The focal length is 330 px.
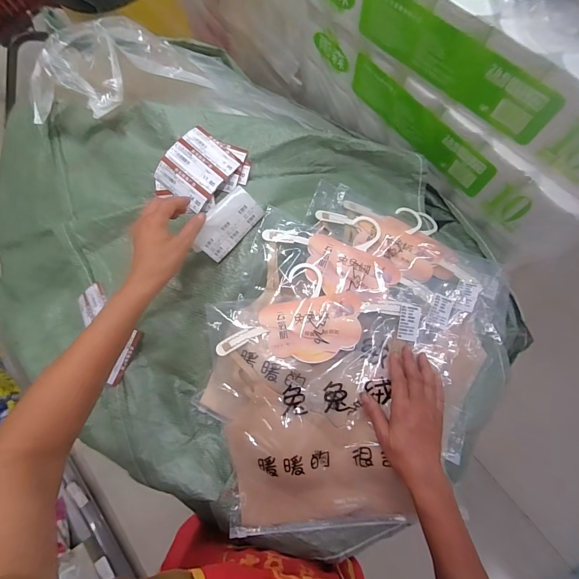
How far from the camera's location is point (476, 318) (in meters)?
0.510

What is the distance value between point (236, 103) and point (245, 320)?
16.94 inches

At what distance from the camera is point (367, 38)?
0.591m

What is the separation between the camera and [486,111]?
51.3cm

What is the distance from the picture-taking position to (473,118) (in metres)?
0.536

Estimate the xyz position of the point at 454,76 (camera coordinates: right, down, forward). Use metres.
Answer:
(0.258, -0.333, 0.514)

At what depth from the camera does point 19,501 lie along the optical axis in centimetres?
28.2

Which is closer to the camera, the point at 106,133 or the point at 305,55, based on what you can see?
the point at 106,133

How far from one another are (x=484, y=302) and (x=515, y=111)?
0.285m

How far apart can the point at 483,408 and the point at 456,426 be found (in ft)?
0.211

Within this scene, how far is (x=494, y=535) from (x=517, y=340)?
1277 millimetres

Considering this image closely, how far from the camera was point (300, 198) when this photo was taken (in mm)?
537

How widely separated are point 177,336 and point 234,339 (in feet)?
0.359

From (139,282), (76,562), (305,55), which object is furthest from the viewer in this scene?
(76,562)

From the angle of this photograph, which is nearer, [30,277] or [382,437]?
[382,437]

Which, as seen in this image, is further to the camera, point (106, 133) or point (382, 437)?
point (106, 133)

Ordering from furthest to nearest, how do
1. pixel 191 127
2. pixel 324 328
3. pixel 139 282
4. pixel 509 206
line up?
pixel 509 206 > pixel 191 127 > pixel 324 328 > pixel 139 282

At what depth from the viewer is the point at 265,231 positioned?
1.672ft

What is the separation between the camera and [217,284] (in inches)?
20.41

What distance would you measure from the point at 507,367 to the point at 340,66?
0.666 m

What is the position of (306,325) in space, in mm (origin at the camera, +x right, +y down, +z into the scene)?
(24, 52, 472)

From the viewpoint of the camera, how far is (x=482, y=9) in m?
0.433

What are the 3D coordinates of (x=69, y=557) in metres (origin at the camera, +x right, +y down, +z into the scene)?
(-0.736, 0.897, 1.098)
